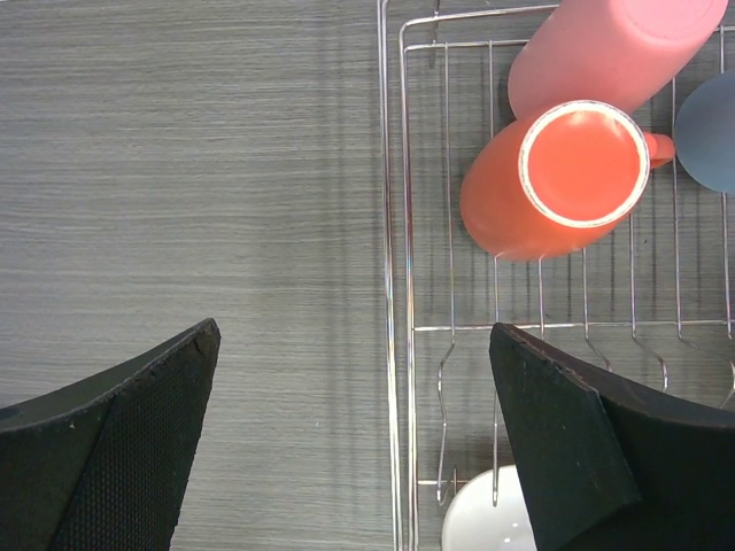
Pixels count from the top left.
Prompt: Does the end effector have to travel left to line up with the plate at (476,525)? Yes or no?
Response: No

Prompt: Which is closer to the end-of-arm tool, the mug at (563,175) or the light blue cup?
Response: The mug

